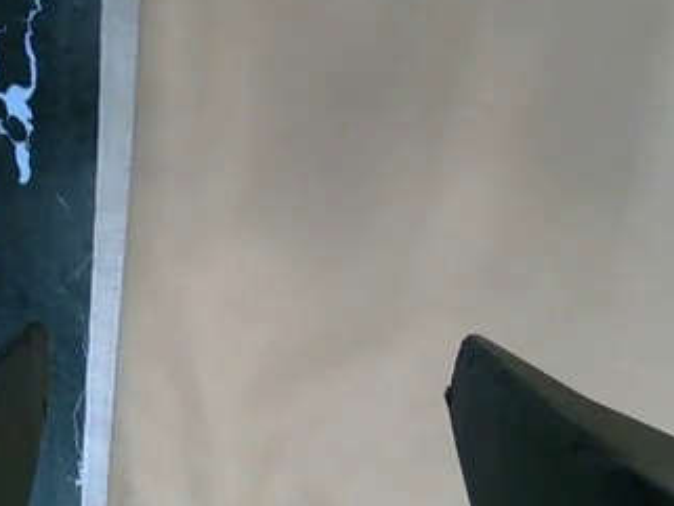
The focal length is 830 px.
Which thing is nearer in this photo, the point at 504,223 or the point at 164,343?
the point at 504,223

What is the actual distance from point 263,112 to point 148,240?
0.05 metres

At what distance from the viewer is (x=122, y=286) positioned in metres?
0.22

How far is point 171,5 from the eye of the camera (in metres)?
0.19

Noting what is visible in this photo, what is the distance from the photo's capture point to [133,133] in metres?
0.20

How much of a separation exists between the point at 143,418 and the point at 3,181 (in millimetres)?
80

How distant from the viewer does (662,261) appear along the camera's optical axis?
199mm

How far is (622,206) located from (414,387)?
7.0 cm

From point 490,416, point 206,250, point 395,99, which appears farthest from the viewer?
point 206,250

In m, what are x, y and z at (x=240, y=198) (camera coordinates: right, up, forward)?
(-0.025, 0.014, 0.207)

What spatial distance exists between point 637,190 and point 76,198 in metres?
0.14

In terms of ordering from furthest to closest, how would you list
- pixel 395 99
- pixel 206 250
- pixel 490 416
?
pixel 206 250
pixel 395 99
pixel 490 416

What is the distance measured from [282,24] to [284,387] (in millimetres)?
98

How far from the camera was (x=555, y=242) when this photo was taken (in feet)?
0.66

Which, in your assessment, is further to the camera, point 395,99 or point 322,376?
point 322,376

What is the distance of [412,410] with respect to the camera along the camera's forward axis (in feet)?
0.74

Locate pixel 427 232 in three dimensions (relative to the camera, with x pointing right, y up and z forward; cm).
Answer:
(2.1, 0.5, 20.4)

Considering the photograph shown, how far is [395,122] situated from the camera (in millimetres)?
194

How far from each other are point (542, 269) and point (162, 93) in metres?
0.10

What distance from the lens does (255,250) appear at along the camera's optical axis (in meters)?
0.21

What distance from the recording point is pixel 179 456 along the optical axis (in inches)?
9.57

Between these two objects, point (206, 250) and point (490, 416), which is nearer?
point (490, 416)

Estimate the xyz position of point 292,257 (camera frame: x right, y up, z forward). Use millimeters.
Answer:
(-12, -1, 211)
